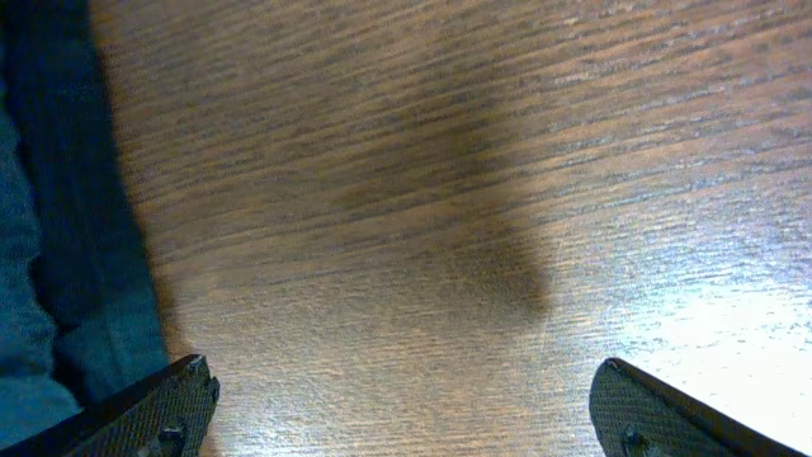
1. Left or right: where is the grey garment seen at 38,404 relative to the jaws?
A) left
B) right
A
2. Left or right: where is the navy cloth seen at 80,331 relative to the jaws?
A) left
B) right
A
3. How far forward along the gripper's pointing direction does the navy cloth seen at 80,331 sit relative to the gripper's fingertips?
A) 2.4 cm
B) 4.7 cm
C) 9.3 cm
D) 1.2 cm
B
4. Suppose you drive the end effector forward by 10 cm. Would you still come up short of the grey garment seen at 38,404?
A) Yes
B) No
B
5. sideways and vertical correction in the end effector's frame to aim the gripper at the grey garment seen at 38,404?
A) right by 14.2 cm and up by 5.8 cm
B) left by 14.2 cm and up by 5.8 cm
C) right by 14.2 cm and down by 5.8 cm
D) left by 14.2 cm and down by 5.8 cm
D
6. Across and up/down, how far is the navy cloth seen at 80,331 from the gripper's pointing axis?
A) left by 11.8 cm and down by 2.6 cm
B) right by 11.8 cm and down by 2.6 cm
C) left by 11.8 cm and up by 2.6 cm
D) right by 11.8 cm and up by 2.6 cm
A
